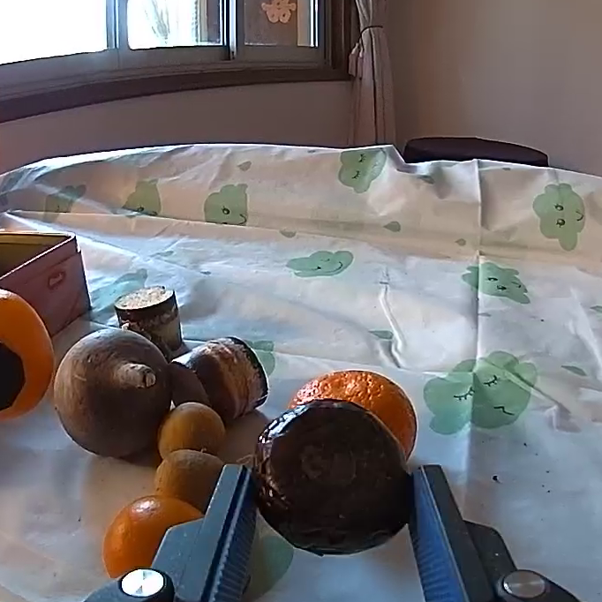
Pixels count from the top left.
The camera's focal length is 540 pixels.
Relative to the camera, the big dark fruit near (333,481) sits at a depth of 10.8 centimeters.
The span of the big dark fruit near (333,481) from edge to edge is 3.2 centimeters.
